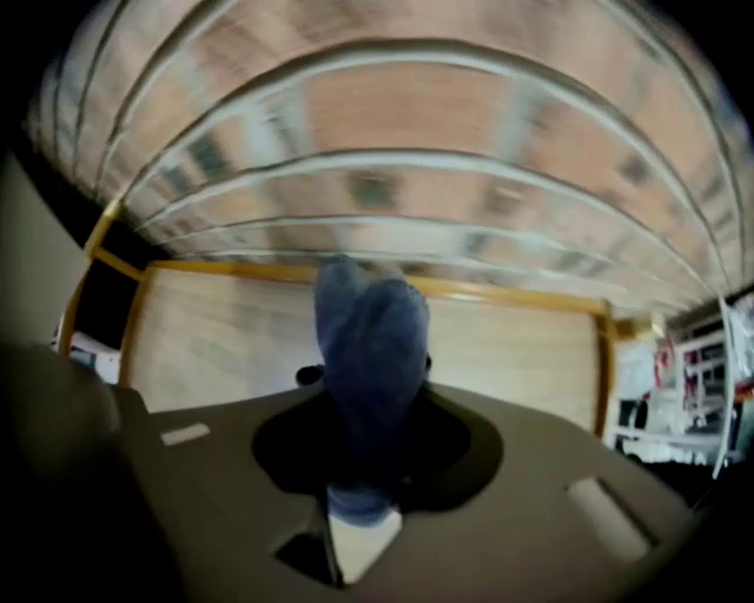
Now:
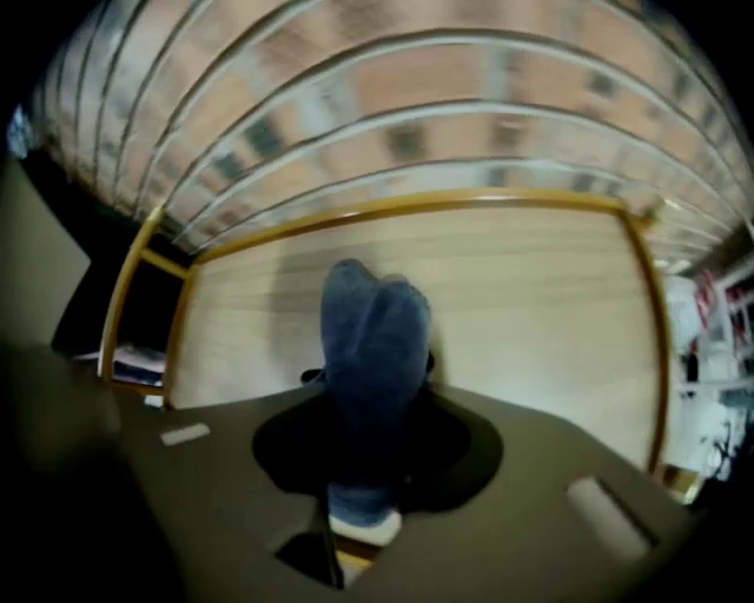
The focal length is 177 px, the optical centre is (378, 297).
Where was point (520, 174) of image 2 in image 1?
[503, 244]
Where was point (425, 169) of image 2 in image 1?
[395, 221]
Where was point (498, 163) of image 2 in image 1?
[482, 229]
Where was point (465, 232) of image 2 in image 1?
hidden
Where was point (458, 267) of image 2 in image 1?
hidden
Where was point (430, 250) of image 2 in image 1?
hidden
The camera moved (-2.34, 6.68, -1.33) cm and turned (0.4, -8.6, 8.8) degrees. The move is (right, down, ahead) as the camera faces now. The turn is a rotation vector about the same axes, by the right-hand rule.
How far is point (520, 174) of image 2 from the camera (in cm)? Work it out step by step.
Same point in image 1: (503, 244)
Lens distortion: too large to triangulate
Depth by eye ≈ 14.1 cm
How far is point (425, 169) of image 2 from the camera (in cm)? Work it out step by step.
Same point in image 1: (395, 221)
Lens distortion: too large to triangulate
Depth by eye ≈ 15.9 cm
